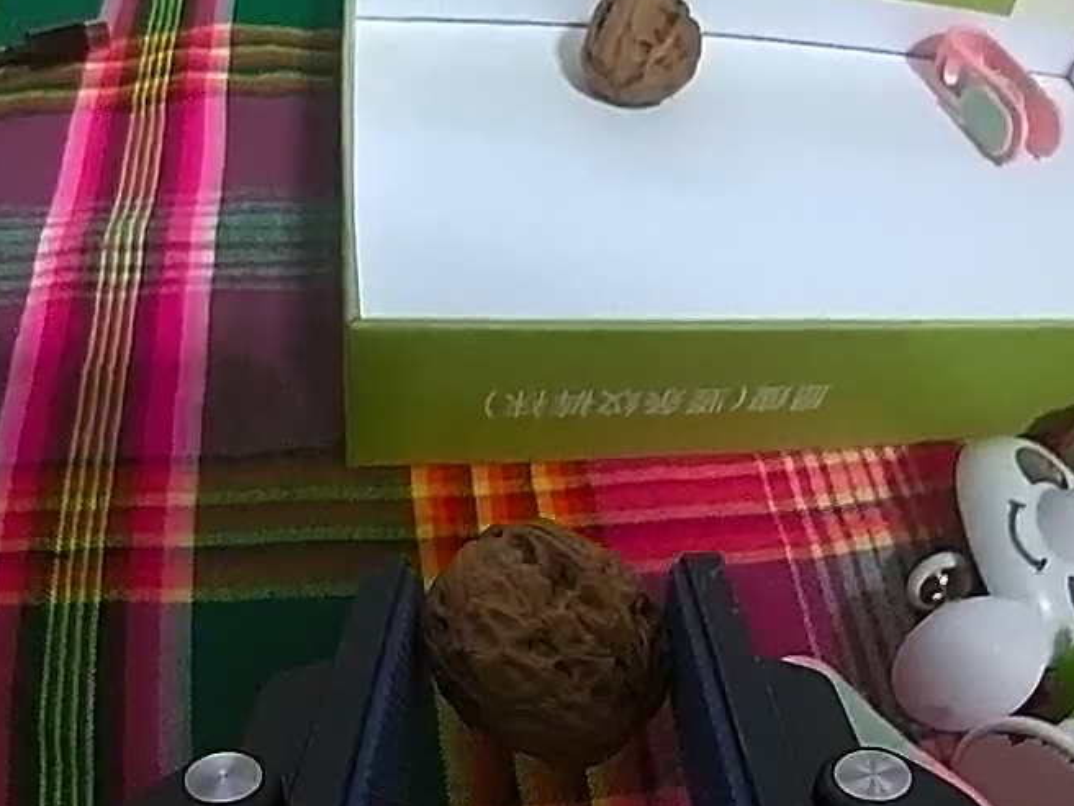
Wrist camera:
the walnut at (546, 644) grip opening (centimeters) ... 2.8
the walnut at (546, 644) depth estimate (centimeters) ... 10.3
